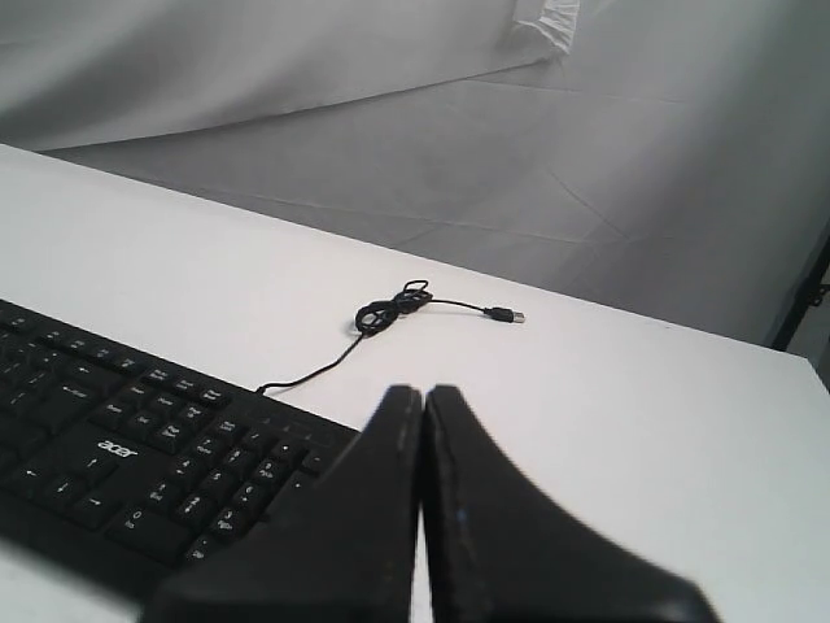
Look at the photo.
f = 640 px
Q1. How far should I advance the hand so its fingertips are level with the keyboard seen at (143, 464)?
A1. 164 mm

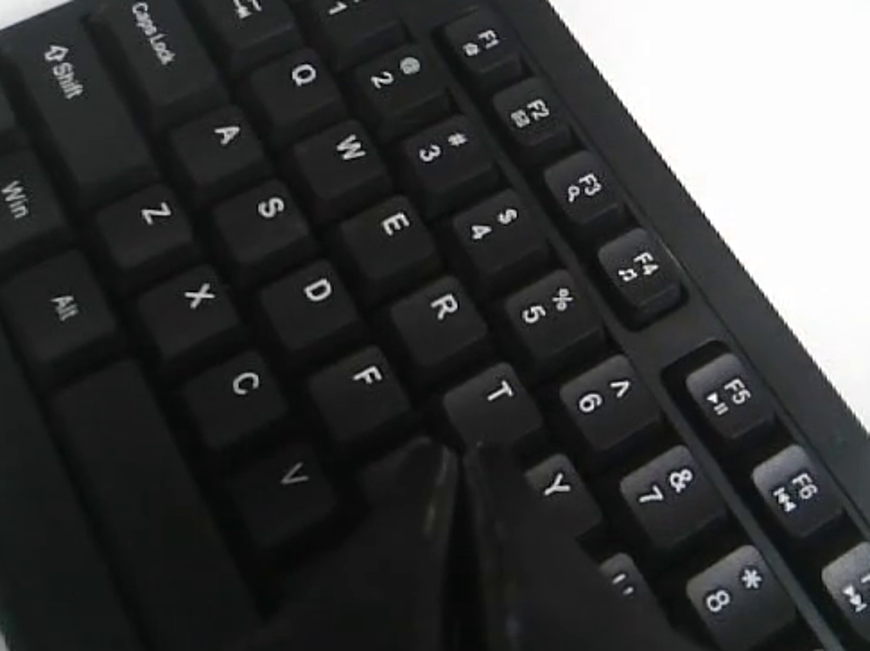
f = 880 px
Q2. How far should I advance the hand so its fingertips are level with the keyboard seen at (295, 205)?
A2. 64 mm

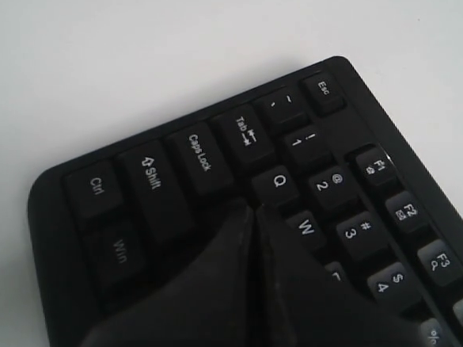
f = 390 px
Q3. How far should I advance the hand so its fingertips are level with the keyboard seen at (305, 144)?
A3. 40 mm

